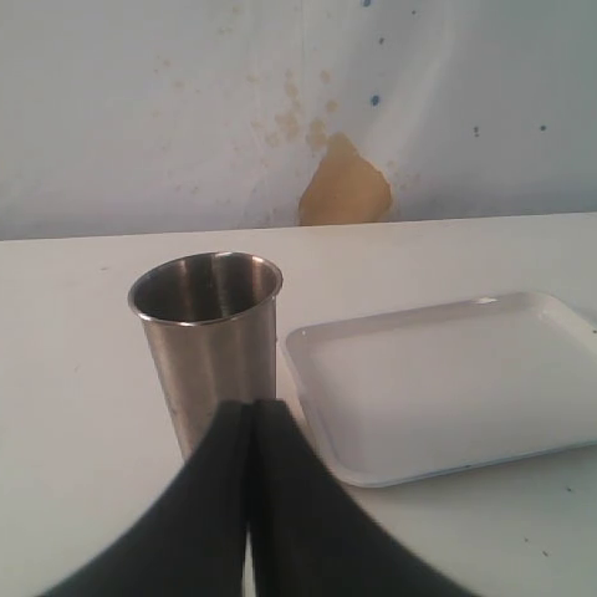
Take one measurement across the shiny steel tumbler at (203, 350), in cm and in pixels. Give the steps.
True size: about 7.0 cm
Endpoints: (155, 367), (275, 325)
Size in the image = sqrt((275 - 155)^2 + (367 - 325)^2) = 127 px
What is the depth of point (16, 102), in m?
0.677
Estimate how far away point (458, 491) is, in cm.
34.2
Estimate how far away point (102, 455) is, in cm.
38.8
